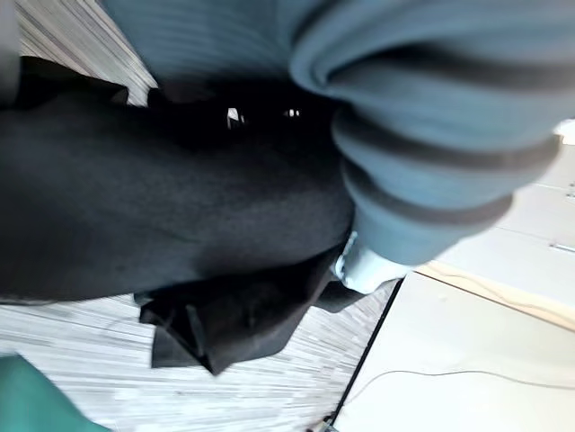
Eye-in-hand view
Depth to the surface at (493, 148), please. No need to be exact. Approx. 7 cm.
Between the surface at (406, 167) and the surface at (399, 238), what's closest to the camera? The surface at (406, 167).
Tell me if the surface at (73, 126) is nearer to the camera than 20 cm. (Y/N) Y.
